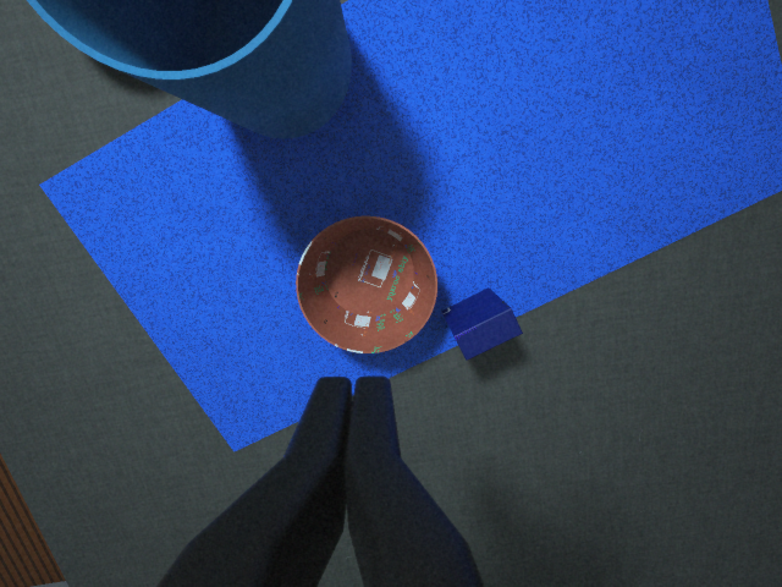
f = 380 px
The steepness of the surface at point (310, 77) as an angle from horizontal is 90°.
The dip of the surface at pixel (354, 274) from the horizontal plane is 0°.
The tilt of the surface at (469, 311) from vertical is 0°.
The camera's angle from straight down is 15°.
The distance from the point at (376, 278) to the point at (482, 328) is 0.098 meters.
